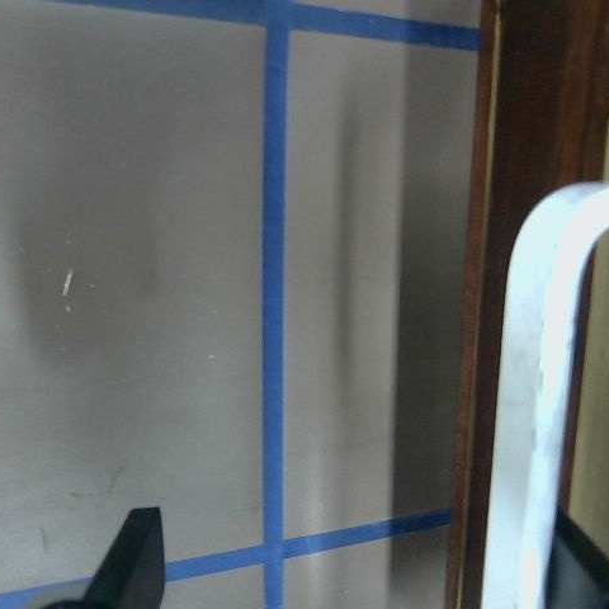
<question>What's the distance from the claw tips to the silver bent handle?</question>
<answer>Approximately 0.093 metres.</answer>
